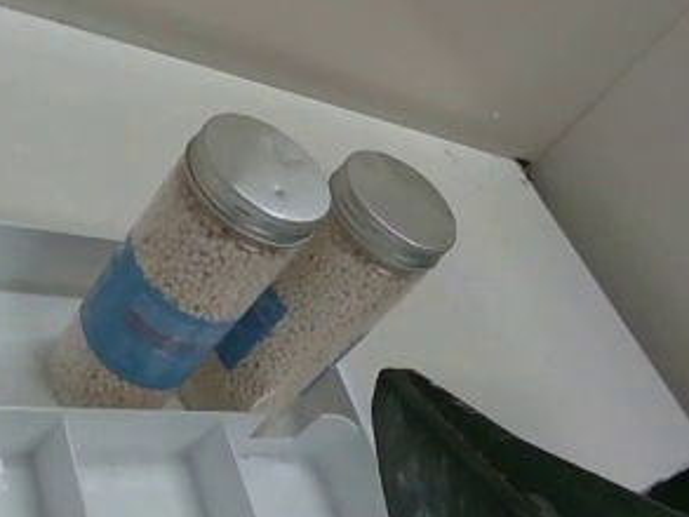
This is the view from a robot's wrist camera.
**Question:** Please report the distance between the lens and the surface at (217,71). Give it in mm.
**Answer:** 705 millimeters

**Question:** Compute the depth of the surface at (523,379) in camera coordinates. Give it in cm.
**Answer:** 67.1 centimeters

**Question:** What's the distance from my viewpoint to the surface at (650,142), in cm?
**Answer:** 92.3 centimeters

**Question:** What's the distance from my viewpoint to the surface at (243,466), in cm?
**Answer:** 44.3 centimeters

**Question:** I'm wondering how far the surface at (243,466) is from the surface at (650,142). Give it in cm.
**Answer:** 61.9 centimeters

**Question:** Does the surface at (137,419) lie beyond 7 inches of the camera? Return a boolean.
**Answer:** true

